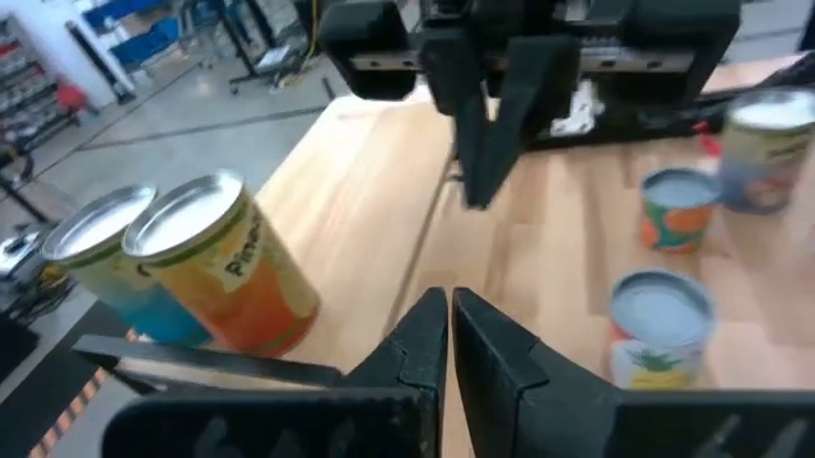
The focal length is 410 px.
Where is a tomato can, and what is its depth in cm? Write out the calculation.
Position in the image: (680, 190)
Edge pixels: (680, 168), (680, 252)
Size in the image = 252 - 168 = 84 px
Actual size ≈ 8.2 cm
Depth = focal length * actual size / size in the image = 410 * 8.2 / 84 = 40.0 cm
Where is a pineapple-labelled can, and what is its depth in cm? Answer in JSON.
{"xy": [201, 239], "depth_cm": 19.9}
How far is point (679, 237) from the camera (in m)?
0.387
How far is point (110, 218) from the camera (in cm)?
25.1
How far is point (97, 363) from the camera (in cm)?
27.8
